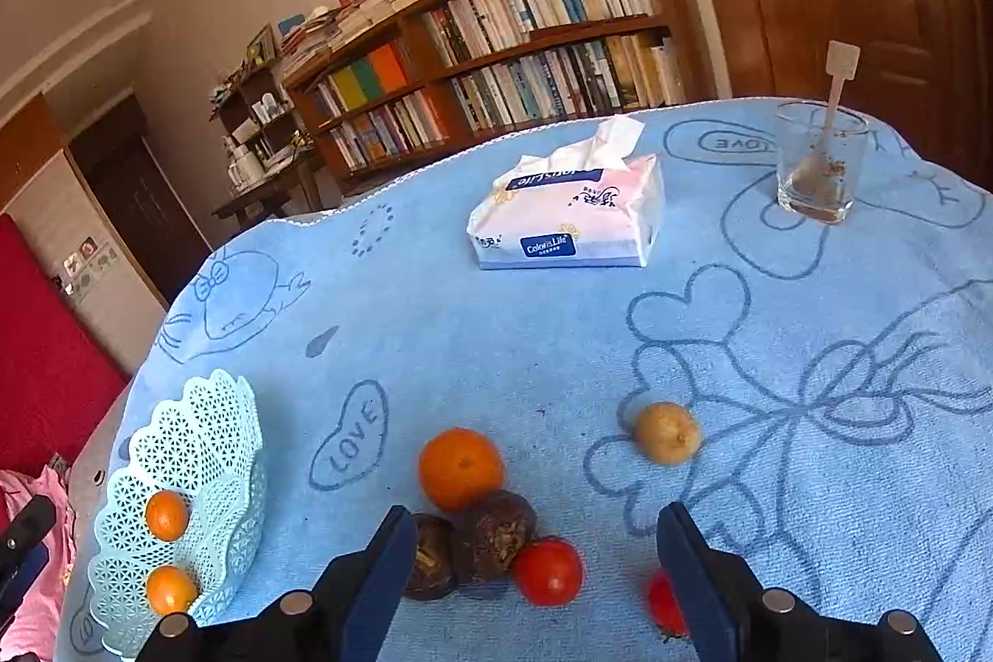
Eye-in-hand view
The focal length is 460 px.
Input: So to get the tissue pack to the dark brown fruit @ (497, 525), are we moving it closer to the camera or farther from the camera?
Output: closer
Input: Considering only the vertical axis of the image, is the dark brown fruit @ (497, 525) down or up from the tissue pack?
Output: down
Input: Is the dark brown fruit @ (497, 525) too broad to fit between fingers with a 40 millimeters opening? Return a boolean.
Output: False
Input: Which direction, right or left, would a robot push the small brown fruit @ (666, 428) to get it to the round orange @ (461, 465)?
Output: left
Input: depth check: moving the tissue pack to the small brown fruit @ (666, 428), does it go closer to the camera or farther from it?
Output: closer
